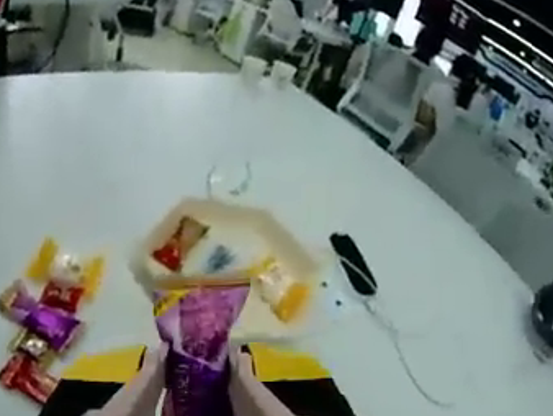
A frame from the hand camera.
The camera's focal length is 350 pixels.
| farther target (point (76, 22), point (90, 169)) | Point (76, 22). |
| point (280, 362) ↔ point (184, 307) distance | 4.5 cm. |
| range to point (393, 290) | 50.7 cm. |
